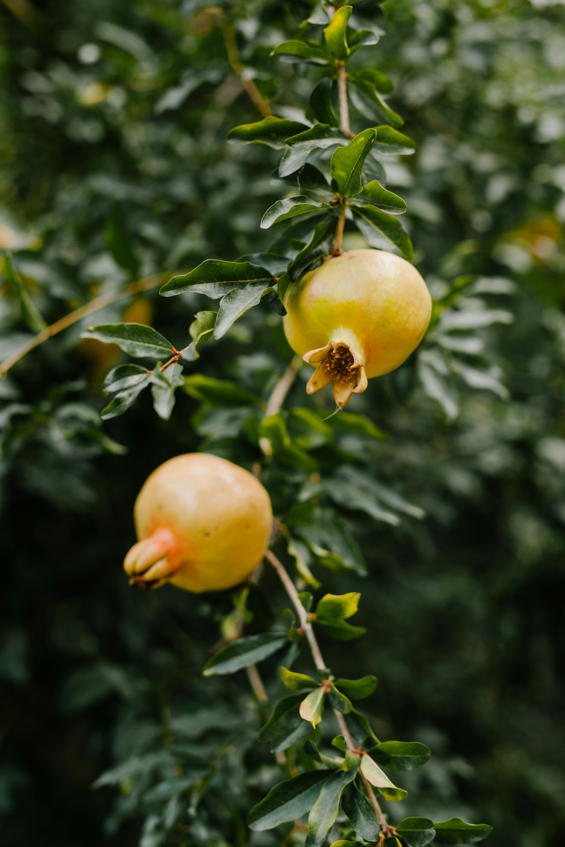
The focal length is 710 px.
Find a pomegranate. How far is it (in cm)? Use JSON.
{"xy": [356, 319], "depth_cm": 34.1}
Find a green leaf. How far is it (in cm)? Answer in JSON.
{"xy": [217, 279], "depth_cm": 35.6}
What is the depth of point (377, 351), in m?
0.357
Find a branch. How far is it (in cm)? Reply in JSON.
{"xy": [321, 666], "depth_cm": 39.3}
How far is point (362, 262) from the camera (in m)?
0.346
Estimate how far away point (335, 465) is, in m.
0.554
